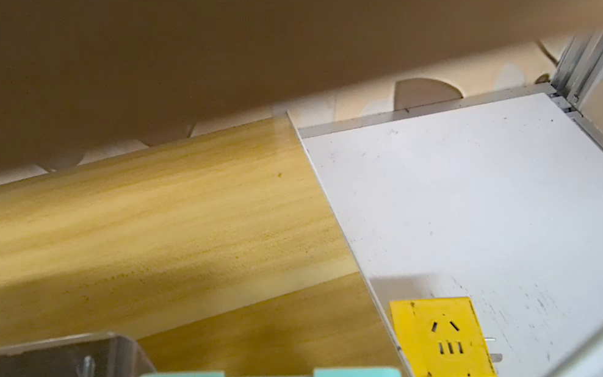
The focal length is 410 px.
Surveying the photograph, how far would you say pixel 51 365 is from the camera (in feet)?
0.374

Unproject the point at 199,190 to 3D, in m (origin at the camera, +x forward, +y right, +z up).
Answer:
(0.238, -0.061, -0.001)

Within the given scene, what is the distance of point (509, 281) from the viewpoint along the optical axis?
0.385 metres

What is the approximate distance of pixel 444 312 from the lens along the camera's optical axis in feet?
0.987

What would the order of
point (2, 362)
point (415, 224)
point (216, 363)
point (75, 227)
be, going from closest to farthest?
point (2, 362), point (216, 363), point (75, 227), point (415, 224)

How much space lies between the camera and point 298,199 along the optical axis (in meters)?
0.232

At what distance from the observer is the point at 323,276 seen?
20.1 cm

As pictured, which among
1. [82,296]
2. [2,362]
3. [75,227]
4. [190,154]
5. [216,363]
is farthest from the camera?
[190,154]

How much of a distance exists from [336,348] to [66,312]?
0.435ft

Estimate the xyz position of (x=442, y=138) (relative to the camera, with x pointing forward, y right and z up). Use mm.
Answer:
(508, 164, 54)

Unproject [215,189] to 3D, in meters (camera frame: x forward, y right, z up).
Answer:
(0.238, -0.052, -0.001)

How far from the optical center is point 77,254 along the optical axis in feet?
0.695

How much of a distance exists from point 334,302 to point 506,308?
0.242 meters

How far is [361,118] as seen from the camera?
549 millimetres

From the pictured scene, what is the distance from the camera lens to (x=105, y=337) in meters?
0.120

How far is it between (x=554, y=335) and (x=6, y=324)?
391mm

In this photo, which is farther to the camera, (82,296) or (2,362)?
(82,296)

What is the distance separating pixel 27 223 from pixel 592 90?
2.124ft

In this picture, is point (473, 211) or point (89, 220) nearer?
point (89, 220)

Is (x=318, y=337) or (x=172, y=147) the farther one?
(x=172, y=147)

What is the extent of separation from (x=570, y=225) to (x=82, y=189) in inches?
17.20

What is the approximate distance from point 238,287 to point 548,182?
1.293 ft

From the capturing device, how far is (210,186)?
0.786 ft
